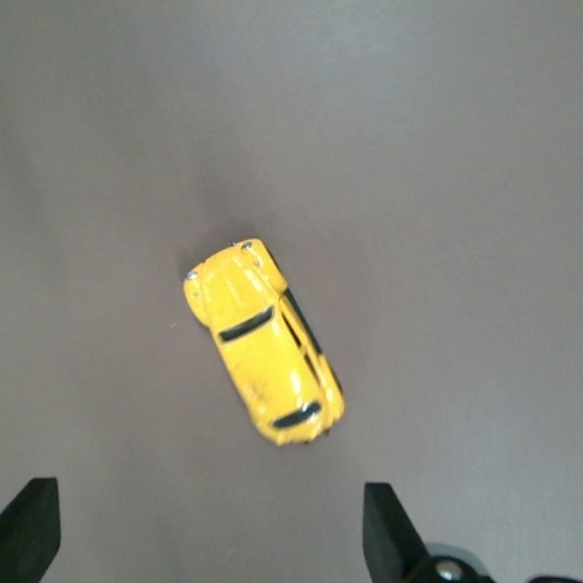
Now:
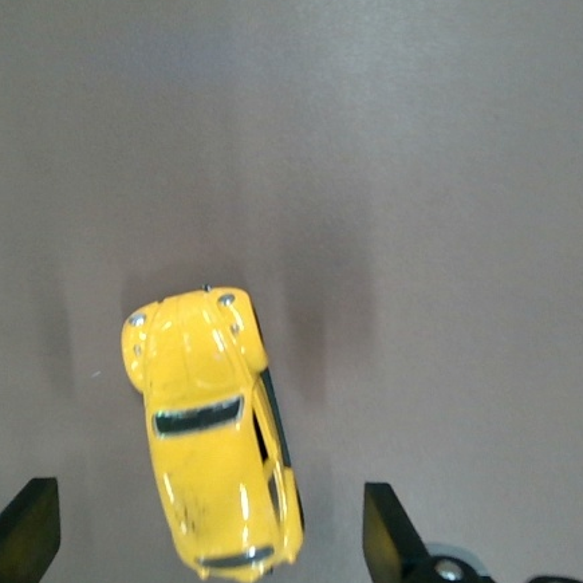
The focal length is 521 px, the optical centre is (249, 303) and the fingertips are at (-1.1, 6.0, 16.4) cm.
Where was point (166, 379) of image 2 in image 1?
[221, 308]
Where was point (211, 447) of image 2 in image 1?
[259, 341]
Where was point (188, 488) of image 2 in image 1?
[251, 371]
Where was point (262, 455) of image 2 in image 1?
[295, 341]
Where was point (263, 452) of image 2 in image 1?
[296, 340]
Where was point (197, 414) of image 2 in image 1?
[246, 324]
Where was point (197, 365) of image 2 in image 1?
[238, 293]
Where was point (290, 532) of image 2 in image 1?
[331, 394]
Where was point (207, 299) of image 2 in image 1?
[234, 250]
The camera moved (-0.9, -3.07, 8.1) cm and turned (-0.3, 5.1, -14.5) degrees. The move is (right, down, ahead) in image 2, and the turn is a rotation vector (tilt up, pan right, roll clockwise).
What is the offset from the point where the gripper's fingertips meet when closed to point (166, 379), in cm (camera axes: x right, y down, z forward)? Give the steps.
In image 1: (221, 308)
Lens distortion: small
Without the rotation = (221, 308) rotated by (0.3, -5.1, 14.5) degrees = (175, 292)
Parallax in y = 292 - 379 = -87 px
Pixels from centre = 292 - 303 = -11 px
Depth = (focal length * move down - pixels from centre * move ahead) / parallax = (521 * (-3.07) - (-11) * 8.1) / (-87) = (-1599.47 - (-89.1)) / (-87) = -1510.37 / (-87) = 17.4 cm
Right of the camera = (x - centre x) * depth / focal length = (166 - 249) * 17.4 / 521 = -2.8 cm
Down from the camera = (y - centre y) * depth / focal length = (379 - 303) * 17.4 / 521 = 2.5 cm
From the fingertips = (right, down, depth) - fingertips = (-2.8, 2.5, 17.4) - (-1.1, 6.0, 16.4) = (-1.7, -3.5, 1.0) cm
Between the fingers? no
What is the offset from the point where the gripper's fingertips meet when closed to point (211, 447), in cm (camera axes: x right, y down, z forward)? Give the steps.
In image 1: (259, 341)
Lens distortion: small
Without the rotation = (259, 341) rotated by (0.3, -5.1, 14.5) degrees = (204, 334)
Parallax in y = 334 - 447 = -113 px
Pixels from centre = 334 - 303 = 31 px
Depth = (focal length * move down - pixels from centre * move ahead) / parallax = (521 * (-3.07) - 31 * 8.1) / (-113) = (-1599.47 - 251.1) / (-113) = -1850.57 / (-113) = 16.4 cm
Right of the camera = (x - centre x) * depth / focal length = (211 - 249) * 16.4 / 521 = -1.2 cm
Down from the camera = (y - centre y) * depth / focal length = (447 - 303) * 16.4 / 521 = 4.5 cm
From the fingertips = (right, down, depth) - fingertips = (-1.2, 4.5, 16.4) - (-1.1, 6.0, 16.4) = (-0.1, -1.5, 0.0) cm
Between the fingers? maybe
